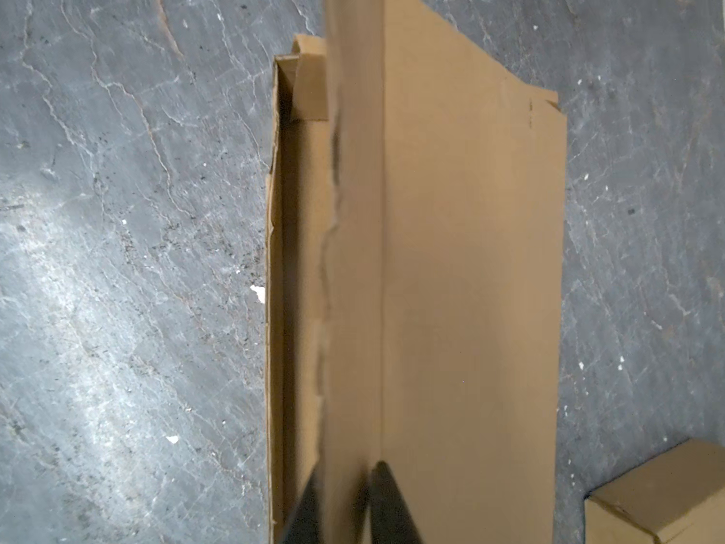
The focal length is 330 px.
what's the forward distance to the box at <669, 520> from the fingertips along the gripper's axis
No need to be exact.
roughly 4 in

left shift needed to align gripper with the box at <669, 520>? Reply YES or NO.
NO

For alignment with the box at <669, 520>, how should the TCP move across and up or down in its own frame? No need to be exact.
right by 10 in and down by 7 in

